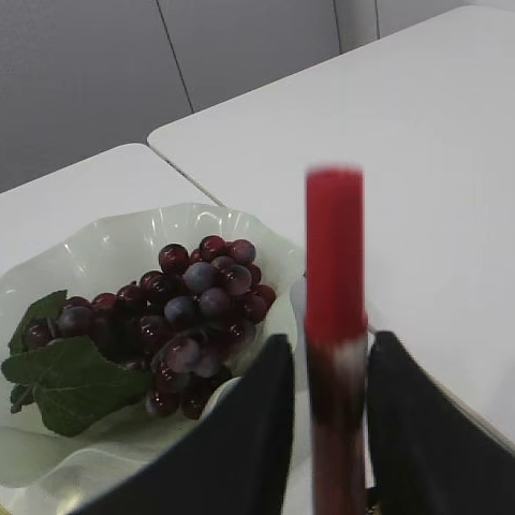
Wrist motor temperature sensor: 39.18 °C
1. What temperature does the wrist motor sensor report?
39.18 °C
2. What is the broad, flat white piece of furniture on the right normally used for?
It is normally used as a surface on which to place objects or to work.
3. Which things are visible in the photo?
Grapes, green leaves, a pale dish, white tabletops and a red-topped object
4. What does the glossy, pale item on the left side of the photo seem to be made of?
It seems to be made of a smooth, shiny material such as ceramic or plastic.
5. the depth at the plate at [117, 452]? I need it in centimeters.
25 centimeters
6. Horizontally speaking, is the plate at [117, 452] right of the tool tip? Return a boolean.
false
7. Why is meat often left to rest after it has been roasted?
Resting helps the meat to retain its juices when it is carved.
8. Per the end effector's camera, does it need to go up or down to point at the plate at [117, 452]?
down
